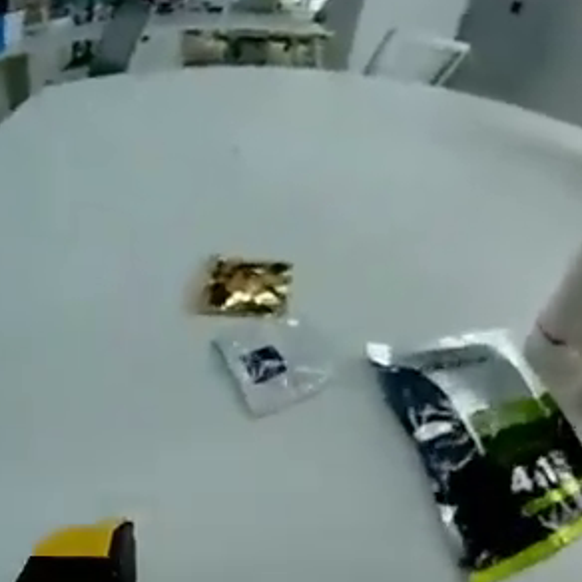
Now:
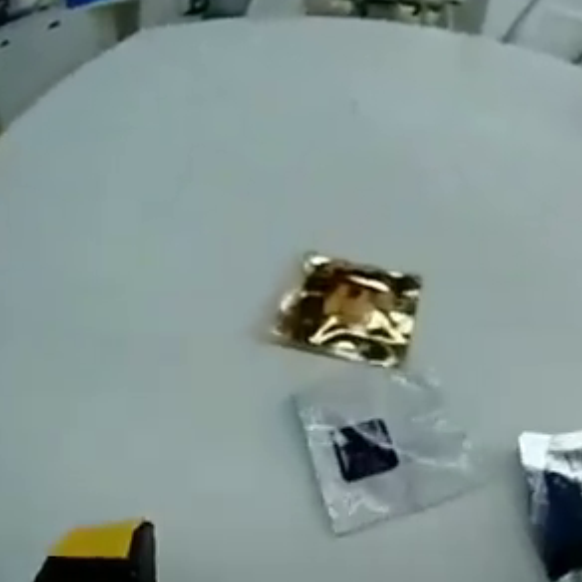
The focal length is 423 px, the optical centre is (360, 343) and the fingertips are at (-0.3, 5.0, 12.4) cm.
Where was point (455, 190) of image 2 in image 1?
[316, 203]
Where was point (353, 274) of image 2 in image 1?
[245, 266]
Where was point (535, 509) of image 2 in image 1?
[385, 388]
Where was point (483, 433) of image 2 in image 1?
[344, 348]
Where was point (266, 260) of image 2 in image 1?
[178, 261]
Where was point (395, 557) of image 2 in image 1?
[294, 425]
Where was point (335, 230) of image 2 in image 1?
[231, 235]
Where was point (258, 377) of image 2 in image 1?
[188, 333]
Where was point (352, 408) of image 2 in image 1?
[254, 342]
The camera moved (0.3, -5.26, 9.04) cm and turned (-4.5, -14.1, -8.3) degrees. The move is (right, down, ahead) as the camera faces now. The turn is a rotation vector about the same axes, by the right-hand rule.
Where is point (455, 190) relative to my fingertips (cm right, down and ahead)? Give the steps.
Match in image 1: (316, 203)
Lens distortion: too large to triangulate
Depth ≈ 28.3 cm
Right of the camera ≈ 6.8 cm
Down from the camera ≈ -11.0 cm
From the fingertips = (right, down, depth) - fingertips = (6.8, -11.0, 28.3) - (-0.3, 5.0, 12.4) = (7.1, -16.0, 15.9) cm
Would closing now pinch that exact spot? no
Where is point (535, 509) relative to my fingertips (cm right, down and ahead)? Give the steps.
Match in image 1: (385, 388)
Lens distortion: too large to triangulate
Depth ≈ 14.9 cm
Right of the camera ≈ 7.0 cm
Down from the camera ≈ 6.6 cm
From the fingertips = (right, down, depth) - fingertips = (7.0, 6.6, 14.9) - (-0.3, 5.0, 12.4) = (7.3, 1.6, 2.5) cm
Would closing now pinch that exact spot? no
